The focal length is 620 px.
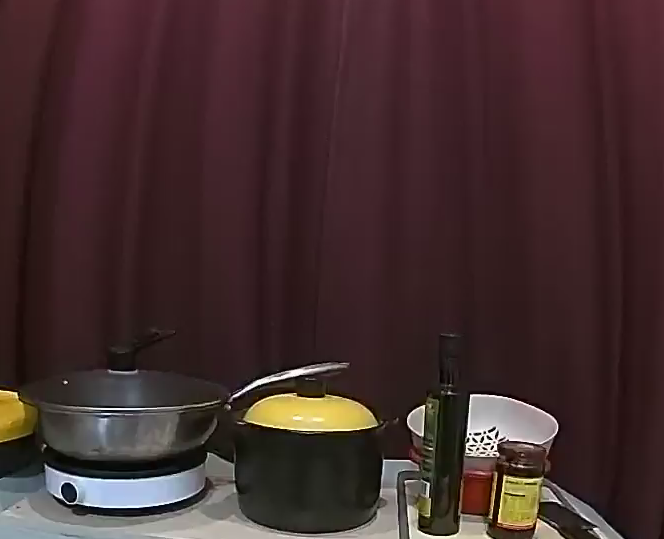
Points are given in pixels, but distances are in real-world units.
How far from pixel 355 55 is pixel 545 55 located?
37.3 cm

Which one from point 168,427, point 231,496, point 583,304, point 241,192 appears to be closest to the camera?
point 168,427

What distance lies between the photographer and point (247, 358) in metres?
1.20

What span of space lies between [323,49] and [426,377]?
0.69m

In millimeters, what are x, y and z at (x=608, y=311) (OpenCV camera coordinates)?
(527, 65, 1091)

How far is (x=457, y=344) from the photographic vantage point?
2.580 feet

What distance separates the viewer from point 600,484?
1.06 meters

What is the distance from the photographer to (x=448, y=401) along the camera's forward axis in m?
0.76

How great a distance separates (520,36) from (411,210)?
432 millimetres

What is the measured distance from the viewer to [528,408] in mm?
952

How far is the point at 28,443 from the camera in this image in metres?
0.87

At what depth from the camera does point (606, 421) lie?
106.9 centimetres

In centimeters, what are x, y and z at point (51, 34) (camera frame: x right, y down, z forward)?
(-65.6, -58.0, 126.6)

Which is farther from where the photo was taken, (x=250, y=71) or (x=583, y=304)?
(x=250, y=71)

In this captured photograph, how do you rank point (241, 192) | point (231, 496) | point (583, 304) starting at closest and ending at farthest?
1. point (231, 496)
2. point (583, 304)
3. point (241, 192)

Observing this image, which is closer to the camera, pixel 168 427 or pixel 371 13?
pixel 168 427

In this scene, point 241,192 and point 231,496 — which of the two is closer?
point 231,496

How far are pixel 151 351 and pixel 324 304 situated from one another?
37.1 centimetres

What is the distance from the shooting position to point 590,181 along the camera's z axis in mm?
1114

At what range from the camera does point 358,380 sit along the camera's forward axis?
3.771ft

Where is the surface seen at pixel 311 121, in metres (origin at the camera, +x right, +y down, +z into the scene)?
(-0.044, -0.301, 1.217)

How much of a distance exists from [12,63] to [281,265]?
0.81 m

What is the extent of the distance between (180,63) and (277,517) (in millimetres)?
945
